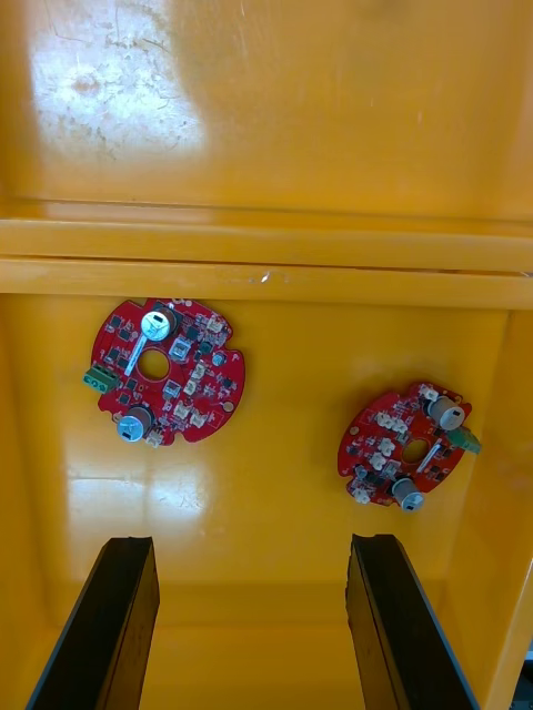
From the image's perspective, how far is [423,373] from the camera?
274 millimetres

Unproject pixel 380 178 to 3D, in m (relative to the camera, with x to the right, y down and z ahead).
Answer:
(0.067, -0.090, 0.235)

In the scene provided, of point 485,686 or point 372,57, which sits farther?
point 485,686

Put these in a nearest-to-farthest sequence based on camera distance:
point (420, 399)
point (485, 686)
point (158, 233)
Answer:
1. point (158, 233)
2. point (420, 399)
3. point (485, 686)

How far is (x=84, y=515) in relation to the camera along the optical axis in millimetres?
296

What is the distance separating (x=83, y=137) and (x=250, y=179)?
88 millimetres

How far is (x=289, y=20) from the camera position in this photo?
0.209 m

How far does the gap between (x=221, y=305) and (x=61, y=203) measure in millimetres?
101

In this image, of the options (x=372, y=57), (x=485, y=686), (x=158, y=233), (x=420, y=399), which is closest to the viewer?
(x=158, y=233)

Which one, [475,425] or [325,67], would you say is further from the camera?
[475,425]

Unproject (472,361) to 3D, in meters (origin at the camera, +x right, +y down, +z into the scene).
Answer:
(0.136, 0.011, 0.272)

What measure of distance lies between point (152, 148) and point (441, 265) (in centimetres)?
15.4

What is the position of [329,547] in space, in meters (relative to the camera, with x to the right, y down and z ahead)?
(0.053, 0.148, 0.315)

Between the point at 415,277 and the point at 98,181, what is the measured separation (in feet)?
0.550

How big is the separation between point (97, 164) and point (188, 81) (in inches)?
2.47

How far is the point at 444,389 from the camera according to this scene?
0.893 feet

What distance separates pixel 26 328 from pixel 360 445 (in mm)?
212

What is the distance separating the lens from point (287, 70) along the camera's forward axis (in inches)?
8.51

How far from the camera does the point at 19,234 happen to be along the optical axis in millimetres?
175

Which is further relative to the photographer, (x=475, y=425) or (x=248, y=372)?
(x=475, y=425)

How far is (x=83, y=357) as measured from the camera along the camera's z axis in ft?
0.852

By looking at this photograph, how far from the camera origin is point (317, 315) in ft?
0.845

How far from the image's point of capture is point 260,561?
0.316 meters
